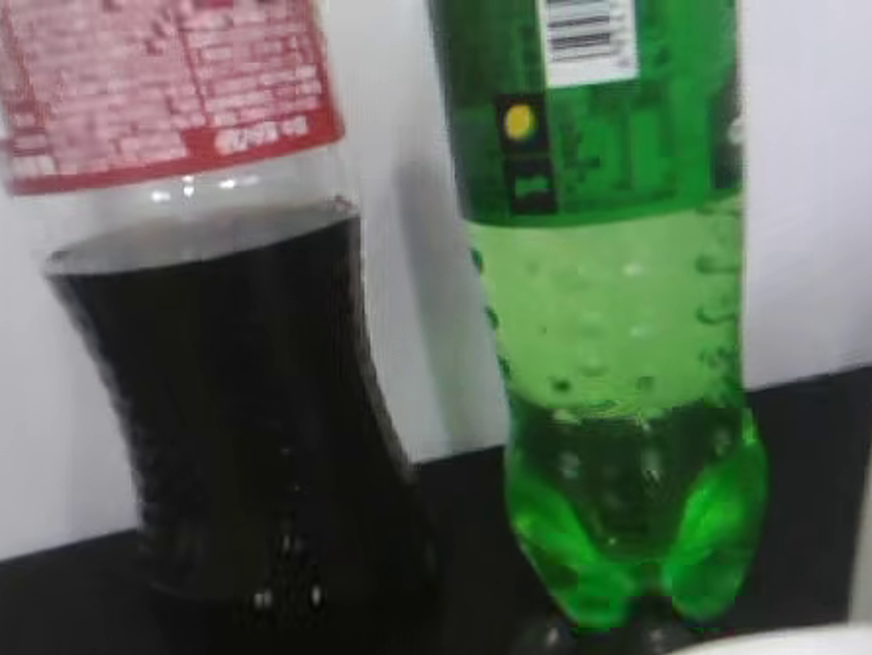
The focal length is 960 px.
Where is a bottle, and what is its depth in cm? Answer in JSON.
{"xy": [592, 108], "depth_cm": 17.1}
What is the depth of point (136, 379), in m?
0.18
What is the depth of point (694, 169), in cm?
18.1
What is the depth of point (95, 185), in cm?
16.2
